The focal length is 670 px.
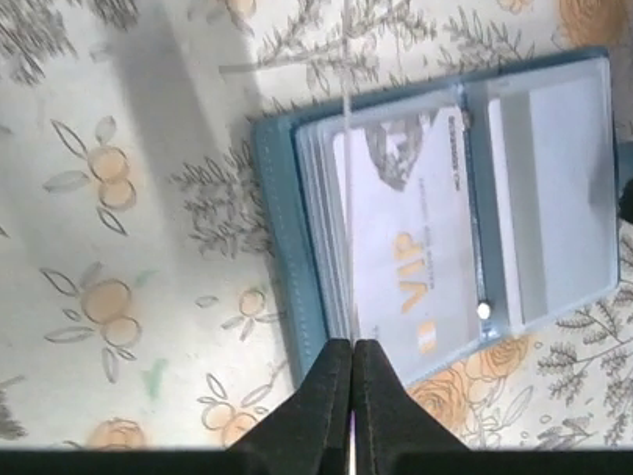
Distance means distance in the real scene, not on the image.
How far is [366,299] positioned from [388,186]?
0.117 feet

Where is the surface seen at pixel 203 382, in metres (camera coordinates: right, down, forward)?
(-0.033, 0.044, 0.204)

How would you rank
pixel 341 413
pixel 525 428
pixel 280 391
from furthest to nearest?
1. pixel 525 428
2. pixel 280 391
3. pixel 341 413

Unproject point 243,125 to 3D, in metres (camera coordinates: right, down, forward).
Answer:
(-0.021, -0.032, 0.197)

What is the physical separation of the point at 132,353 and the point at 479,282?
0.394ft

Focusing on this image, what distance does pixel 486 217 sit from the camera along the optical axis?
234mm

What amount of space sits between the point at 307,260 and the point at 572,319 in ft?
0.468

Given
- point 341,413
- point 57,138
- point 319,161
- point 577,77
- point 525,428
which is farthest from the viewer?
point 525,428

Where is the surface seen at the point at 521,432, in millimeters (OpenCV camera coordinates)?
(88, 83, 280)

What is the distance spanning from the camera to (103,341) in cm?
18.7

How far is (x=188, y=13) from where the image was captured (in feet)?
0.605

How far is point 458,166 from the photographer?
0.224 meters

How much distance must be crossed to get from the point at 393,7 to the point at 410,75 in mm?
22

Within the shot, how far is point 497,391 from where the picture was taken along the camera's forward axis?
268 millimetres

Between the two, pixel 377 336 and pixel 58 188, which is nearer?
pixel 58 188

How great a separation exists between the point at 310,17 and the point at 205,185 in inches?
2.31

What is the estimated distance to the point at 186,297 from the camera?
0.197 metres

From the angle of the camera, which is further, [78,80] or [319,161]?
[319,161]

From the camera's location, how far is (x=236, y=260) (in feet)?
0.665

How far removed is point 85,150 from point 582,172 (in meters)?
0.176

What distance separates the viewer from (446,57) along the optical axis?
0.750 ft

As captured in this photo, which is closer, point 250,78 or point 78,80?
point 78,80

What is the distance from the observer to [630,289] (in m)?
0.302
